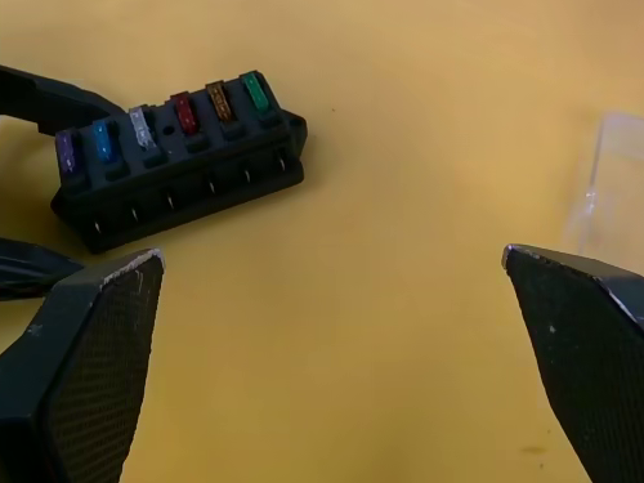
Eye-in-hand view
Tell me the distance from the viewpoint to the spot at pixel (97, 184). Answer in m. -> 0.188 m
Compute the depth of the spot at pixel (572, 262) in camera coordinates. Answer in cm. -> 8.9 cm
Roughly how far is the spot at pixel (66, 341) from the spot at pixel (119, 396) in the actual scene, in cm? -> 1.7 cm
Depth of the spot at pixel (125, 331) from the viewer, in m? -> 0.079 m
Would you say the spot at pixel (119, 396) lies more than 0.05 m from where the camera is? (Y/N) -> Y
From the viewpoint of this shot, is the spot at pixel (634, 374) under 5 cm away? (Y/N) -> N
